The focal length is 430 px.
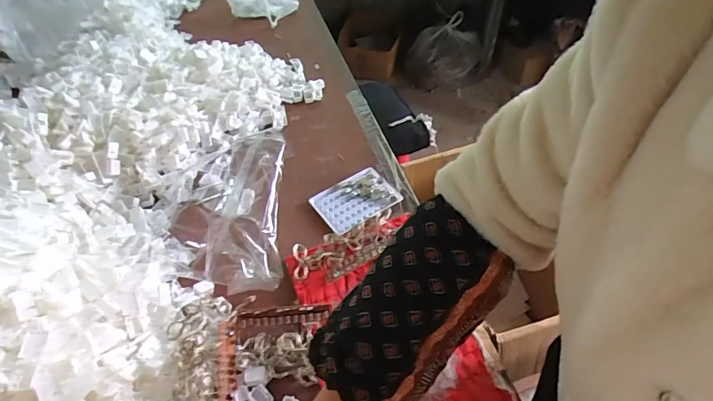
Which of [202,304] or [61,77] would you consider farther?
[61,77]

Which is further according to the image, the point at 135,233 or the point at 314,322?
the point at 135,233

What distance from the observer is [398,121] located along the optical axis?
1.143 metres

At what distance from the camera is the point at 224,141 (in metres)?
0.808

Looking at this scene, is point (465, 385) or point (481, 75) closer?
point (465, 385)

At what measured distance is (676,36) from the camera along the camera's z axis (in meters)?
0.188

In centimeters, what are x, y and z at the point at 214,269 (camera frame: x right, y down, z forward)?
(-17.6, 8.6, 52.8)

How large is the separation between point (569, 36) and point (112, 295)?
6.668 feet

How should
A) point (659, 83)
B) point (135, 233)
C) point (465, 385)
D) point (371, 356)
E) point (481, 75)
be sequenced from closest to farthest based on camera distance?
point (659, 83), point (371, 356), point (465, 385), point (135, 233), point (481, 75)

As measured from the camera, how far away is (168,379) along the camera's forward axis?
0.480 metres

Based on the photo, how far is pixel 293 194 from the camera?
728 millimetres

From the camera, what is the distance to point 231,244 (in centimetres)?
52.0

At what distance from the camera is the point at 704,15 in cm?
18.2

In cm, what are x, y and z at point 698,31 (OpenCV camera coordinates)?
(14.8, -7.3, 18.4)

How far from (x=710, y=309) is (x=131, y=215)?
0.708 m

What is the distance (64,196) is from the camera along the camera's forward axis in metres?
0.645

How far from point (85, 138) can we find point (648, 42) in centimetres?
78.8

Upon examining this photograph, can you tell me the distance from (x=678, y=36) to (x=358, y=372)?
28.7 centimetres

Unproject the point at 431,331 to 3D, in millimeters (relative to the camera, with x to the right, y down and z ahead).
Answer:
(60, 105, 340)

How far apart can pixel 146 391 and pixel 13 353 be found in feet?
0.437

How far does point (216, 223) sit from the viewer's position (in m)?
0.503

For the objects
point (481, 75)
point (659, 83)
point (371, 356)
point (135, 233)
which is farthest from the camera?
point (481, 75)

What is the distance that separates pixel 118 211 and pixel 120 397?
333 millimetres
